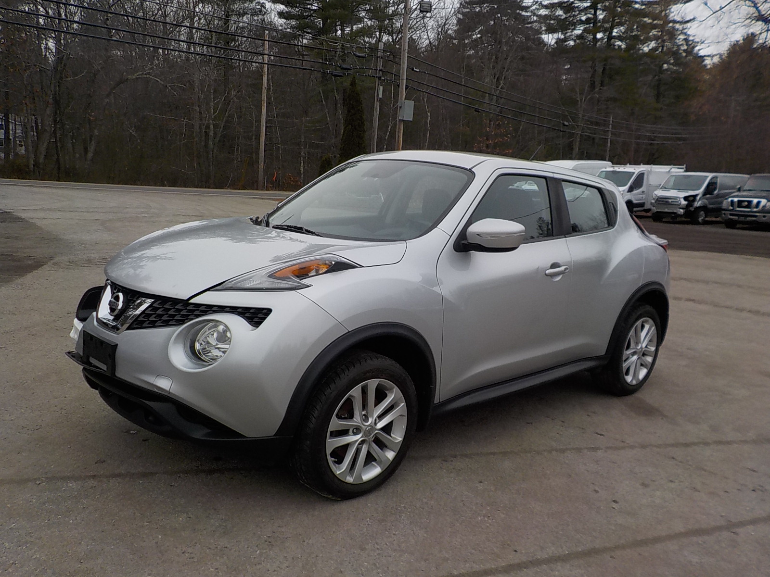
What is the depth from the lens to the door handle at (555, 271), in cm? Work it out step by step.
Edges: (545, 271), (568, 271)
Actual span across the view ≈ 13.0 cm
Span in the image = 568 − 545 = 23 px
Focal length ≈ 670 px
Distance = focal length × actual span ÷ span in the image = 670 × 13.0 ÷ 23 = 378.7 cm
